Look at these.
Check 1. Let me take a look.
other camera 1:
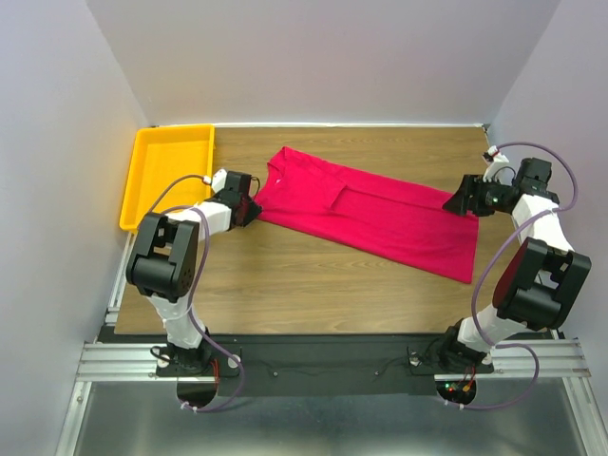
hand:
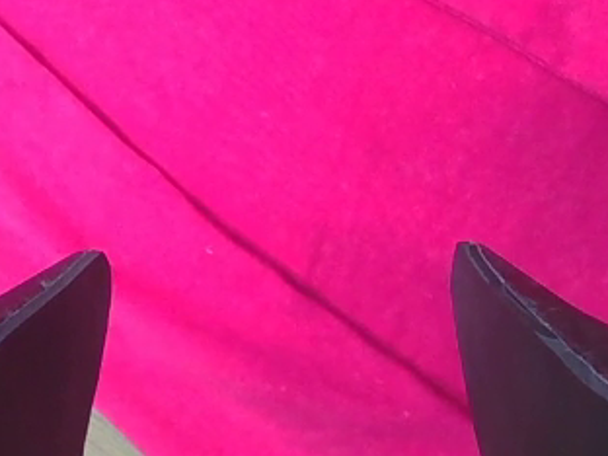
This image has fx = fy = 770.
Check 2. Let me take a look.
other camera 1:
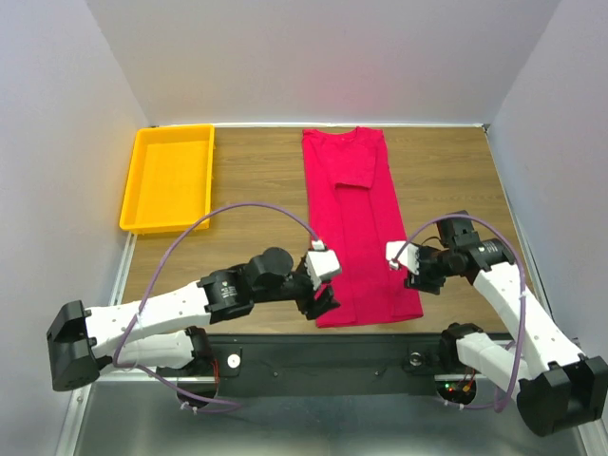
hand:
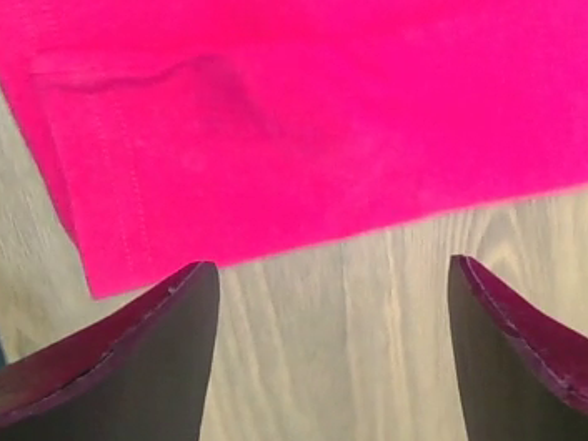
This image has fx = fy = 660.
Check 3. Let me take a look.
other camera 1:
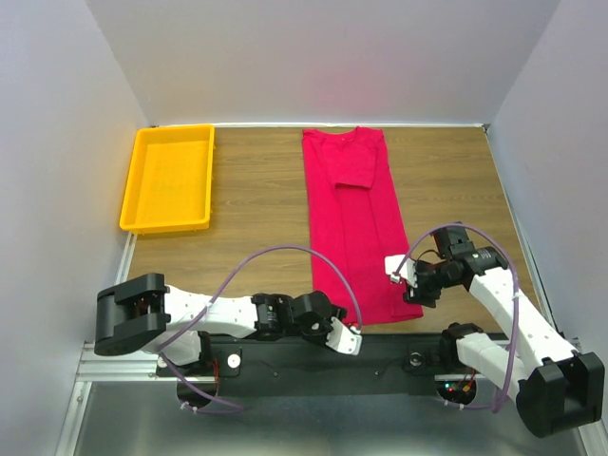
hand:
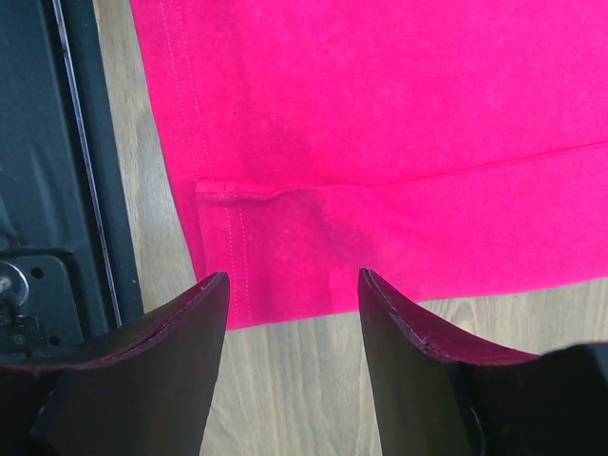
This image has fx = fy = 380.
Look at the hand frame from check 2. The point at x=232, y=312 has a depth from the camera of 254 millimetres.
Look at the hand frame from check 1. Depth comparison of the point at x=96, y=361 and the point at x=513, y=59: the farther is the point at x=513, y=59.
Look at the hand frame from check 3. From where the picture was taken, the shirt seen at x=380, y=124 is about 194 millimetres away.
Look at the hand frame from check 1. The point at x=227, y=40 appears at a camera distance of 273 millimetres.
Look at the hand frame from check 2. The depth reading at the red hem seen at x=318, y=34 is 215 millimetres.
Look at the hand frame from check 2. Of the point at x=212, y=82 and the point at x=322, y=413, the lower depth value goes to the point at x=212, y=82.
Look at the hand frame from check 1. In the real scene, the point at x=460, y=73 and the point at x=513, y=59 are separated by 17 millimetres, point to point.
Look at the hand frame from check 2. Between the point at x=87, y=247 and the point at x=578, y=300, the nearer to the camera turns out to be the point at x=87, y=247.
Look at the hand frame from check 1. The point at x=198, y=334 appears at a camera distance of 295 millimetres.
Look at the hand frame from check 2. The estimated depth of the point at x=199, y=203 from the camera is 230 millimetres.
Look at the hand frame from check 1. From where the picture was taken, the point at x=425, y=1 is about 247 millimetres away.
